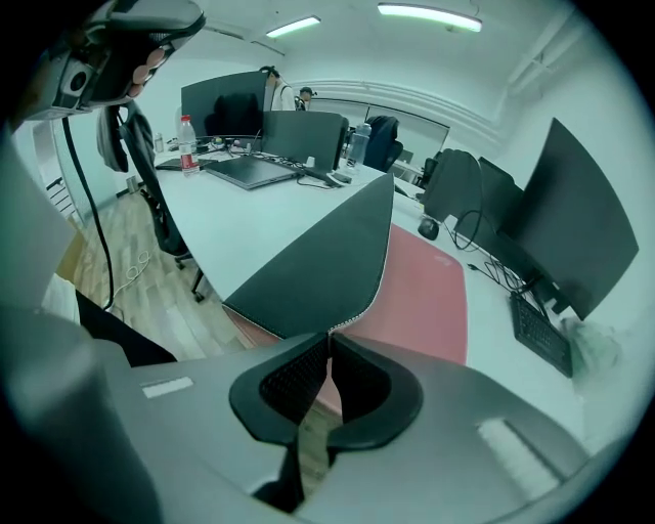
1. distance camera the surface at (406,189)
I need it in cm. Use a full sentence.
The estimated depth of the surface at (406,189) from the camera is 75.1 cm.
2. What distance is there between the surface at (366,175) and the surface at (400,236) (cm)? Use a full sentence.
The surface at (400,236) lies at a distance from the surface at (366,175) of about 59.0 cm.
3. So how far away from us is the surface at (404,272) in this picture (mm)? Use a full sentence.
The surface at (404,272) has a depth from the camera of 263 mm.
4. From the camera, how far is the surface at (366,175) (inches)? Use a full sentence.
The estimated depth of the surface at (366,175) from the camera is 30.5 in.
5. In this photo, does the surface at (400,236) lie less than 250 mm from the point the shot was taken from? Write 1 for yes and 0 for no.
0
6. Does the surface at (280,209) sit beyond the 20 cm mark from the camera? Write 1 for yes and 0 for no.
1
